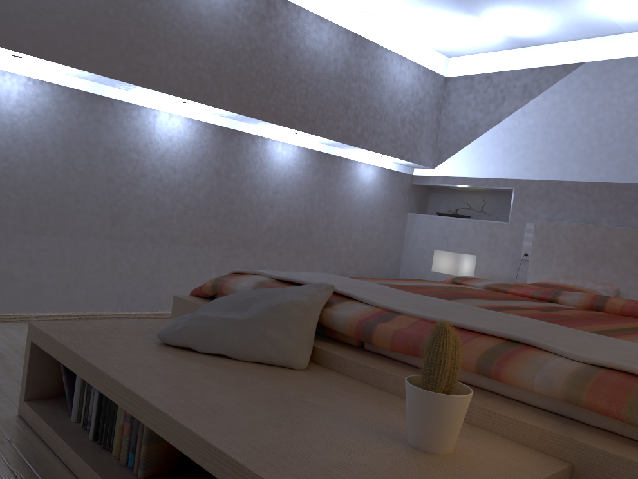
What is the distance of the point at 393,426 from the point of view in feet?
4.31

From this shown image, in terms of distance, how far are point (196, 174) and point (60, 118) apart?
0.91 meters

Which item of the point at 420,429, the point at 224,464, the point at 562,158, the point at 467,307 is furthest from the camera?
the point at 562,158

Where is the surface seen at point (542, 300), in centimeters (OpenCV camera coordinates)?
(126, 34, 323)

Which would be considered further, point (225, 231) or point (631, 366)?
point (225, 231)

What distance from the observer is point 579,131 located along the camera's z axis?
428 cm

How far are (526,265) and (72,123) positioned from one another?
3390mm

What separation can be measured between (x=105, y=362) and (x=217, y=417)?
0.46 metres

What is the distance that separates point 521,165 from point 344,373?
3.41 m

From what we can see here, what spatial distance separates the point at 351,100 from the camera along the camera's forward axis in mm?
4354

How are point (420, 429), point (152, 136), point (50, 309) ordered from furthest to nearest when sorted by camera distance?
point (152, 136), point (50, 309), point (420, 429)

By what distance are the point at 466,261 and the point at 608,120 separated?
1429mm

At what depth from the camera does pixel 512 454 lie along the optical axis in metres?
1.24

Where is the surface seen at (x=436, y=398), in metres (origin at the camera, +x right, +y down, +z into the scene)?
(0.24, 0.32, 1.16)

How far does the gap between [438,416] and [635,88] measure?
3.76 m

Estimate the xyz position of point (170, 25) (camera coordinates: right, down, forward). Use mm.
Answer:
(-855, -1230, 3271)

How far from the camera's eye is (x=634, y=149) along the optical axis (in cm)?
400

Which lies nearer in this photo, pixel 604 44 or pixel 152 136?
pixel 152 136

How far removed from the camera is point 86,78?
10.3 feet

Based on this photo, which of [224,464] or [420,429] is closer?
[224,464]

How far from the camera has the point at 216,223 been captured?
390 centimetres

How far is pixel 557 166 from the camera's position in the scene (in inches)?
172

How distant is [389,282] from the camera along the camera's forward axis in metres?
2.96
